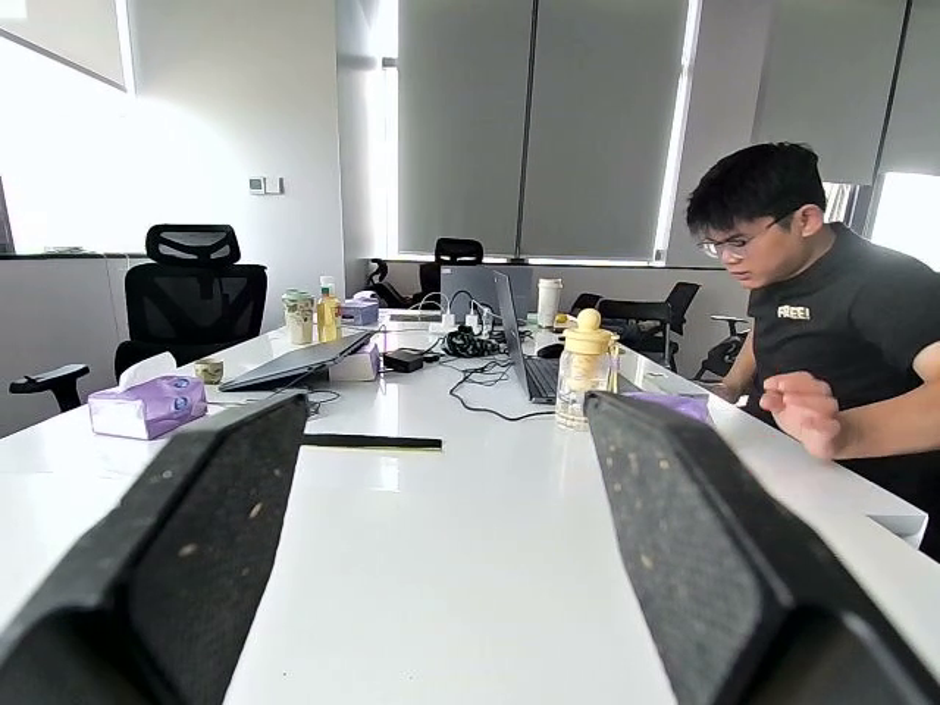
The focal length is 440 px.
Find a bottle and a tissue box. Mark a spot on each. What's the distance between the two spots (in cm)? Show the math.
Bottle: at (589, 356), depth ≈ 68.1 cm
Tissue box: at (154, 407), depth ≈ 61.9 cm
Difference in the image plane ≈ 62.5 cm
Depth difference = 68.1 − 61.9 = 6.2 cm
Total distance = √(difference in the image plane² + depth difference²) = √(62.5² + 6.2²) = 62.8 cm
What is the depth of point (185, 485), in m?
0.062
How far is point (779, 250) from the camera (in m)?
0.743
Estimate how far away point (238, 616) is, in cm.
7.3
